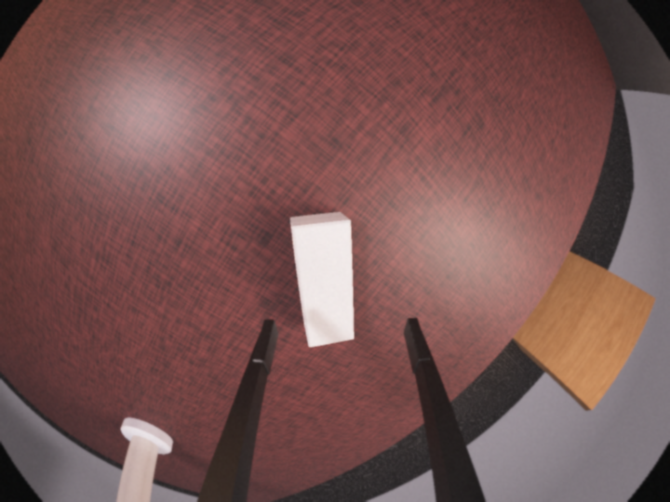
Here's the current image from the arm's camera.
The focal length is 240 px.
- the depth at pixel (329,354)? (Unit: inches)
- Maybe 8.7 in.
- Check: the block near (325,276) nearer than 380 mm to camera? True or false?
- true
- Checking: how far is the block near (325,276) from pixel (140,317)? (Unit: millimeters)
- 178 mm
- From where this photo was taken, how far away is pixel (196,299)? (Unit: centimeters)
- 17.2 cm.
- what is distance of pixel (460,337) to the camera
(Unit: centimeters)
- Roughly 26.5 cm from the viewpoint.
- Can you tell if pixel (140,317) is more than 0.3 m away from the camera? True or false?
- false
